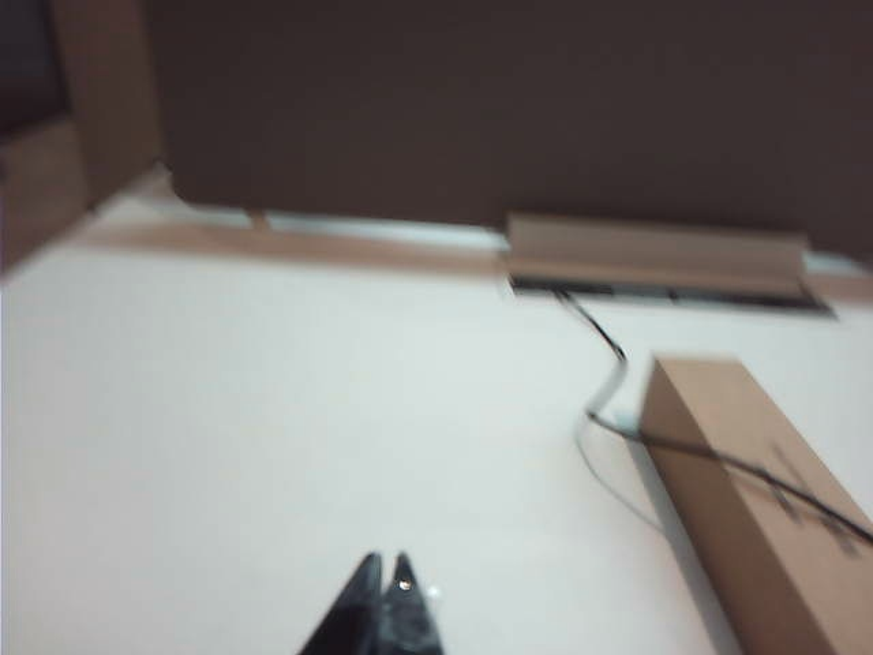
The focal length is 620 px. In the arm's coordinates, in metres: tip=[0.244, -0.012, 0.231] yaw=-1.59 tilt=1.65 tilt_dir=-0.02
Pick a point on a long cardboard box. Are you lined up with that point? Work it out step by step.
Long cardboard box: at (764, 506)
Spot straight below the gripper: below the image
Offset right in the image ≈ 0.186 m
Offset up in the image ≈ 0.195 m
Image right, in the arm's axes = (cos(yaw), sin(yaw)) = (cos(-1.59), sin(-1.59)) = (-0.019, -1.000)
Image up, in the arm's axes = (-sin(yaw), cos(yaw)) = (1.000, -0.019)
Move = offset right × image right + offset up × image up = 0.186 × (-0.019, -1.000) + 0.195 × (1.000, -0.019) = (0.191, -0.190) m
New position = tip + move = (0.244, -0.012) + (0.191, -0.190) = (0.435, -0.202) m
Length of the move = √(0.191² + (-0.190)²) = 0.269 m
Lined up (within 0.02 m)? 0.269 ≥ 0.02, so no
